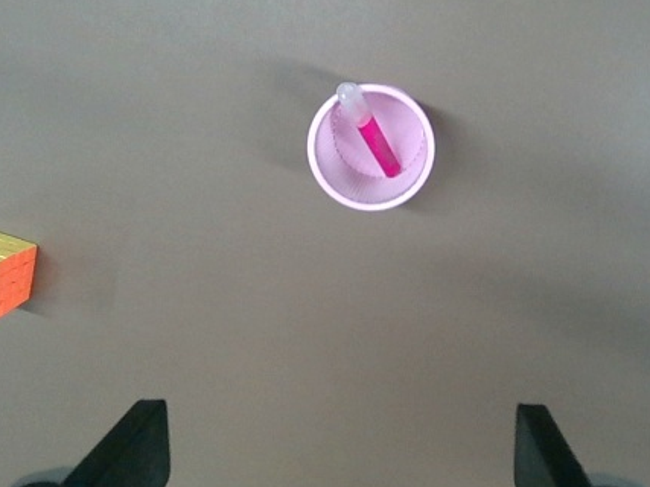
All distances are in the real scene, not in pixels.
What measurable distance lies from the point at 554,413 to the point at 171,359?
1.241 feet

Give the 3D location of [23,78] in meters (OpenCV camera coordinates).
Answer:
(-0.266, -0.147, 0.539)

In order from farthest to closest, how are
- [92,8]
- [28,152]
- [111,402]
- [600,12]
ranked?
[111,402]
[28,152]
[92,8]
[600,12]

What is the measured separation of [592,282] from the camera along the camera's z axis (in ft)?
1.69

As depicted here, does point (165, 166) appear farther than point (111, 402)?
No

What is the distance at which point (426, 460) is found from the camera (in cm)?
59.4

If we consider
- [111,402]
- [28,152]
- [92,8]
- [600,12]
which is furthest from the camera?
[111,402]

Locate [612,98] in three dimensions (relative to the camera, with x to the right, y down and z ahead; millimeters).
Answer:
(239, -121, 465)

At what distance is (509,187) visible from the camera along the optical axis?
0.50m

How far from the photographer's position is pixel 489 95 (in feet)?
1.57

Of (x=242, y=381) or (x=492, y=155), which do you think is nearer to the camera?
(x=492, y=155)

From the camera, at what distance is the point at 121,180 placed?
55.4 centimetres

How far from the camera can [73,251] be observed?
583 millimetres

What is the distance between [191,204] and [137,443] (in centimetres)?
42.8

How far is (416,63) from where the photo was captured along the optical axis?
0.48m

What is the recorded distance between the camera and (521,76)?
47.1 centimetres

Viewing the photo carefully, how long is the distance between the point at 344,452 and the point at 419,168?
31.6 centimetres

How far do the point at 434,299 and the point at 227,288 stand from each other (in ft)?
0.64

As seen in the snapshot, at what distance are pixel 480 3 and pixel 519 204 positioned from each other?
0.17 meters

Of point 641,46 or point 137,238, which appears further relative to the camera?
point 137,238

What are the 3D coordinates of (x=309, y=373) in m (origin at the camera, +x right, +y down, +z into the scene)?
(-0.014, 0.126, 0.584)

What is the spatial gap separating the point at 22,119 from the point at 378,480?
1.592 feet

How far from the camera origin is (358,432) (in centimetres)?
59.6
